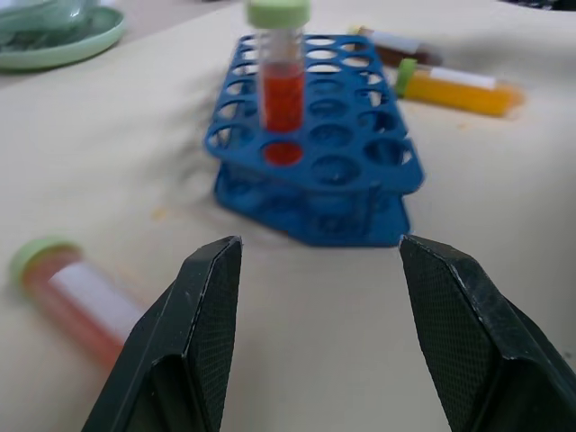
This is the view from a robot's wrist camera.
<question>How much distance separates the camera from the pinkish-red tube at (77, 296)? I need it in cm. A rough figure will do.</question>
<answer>Its depth is about 16 cm.</answer>
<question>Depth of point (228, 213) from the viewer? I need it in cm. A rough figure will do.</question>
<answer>Point (228, 213) sits about 23 cm away.</answer>
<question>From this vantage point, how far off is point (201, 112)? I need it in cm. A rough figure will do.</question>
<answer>Close to 33 cm.</answer>
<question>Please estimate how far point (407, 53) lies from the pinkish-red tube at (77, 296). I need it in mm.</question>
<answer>~384 mm</answer>
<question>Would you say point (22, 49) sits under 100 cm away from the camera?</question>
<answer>yes</answer>
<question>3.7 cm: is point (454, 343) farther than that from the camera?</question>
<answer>yes</answer>
